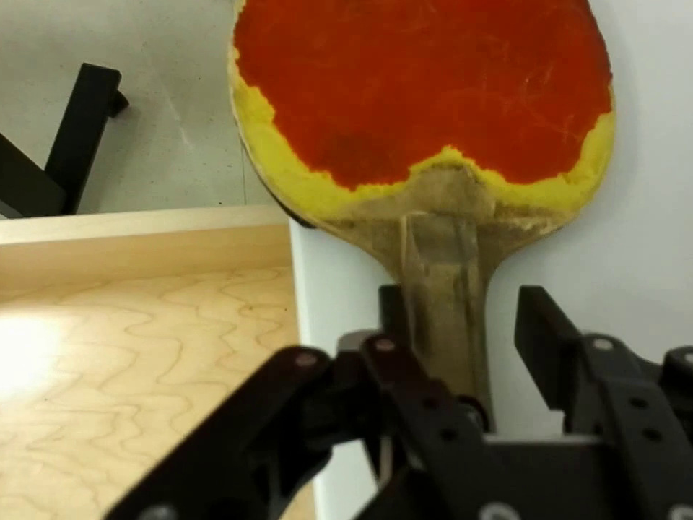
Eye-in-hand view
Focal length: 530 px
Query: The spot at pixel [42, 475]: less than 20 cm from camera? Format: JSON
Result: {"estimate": false}
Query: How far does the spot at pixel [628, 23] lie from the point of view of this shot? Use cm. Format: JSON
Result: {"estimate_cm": 22.2}
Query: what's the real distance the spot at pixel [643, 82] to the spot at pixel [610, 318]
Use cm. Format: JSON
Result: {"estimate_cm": 10.4}
